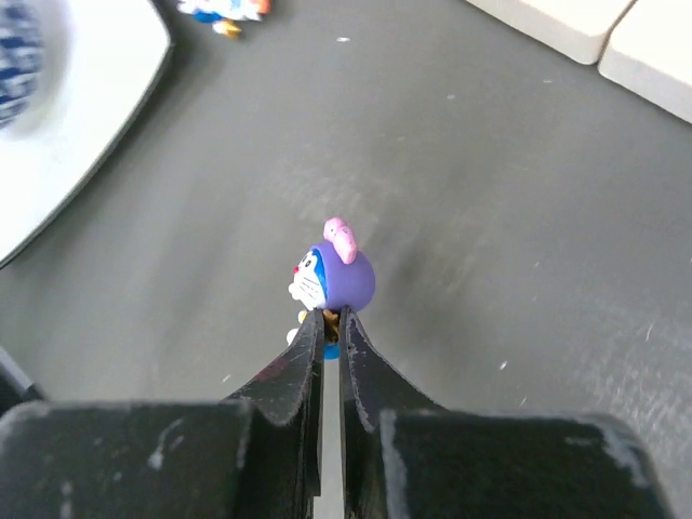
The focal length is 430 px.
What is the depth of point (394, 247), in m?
0.19
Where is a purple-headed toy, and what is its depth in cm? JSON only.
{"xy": [335, 275], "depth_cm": 14.1}
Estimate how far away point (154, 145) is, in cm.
25.2
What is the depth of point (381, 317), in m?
0.20
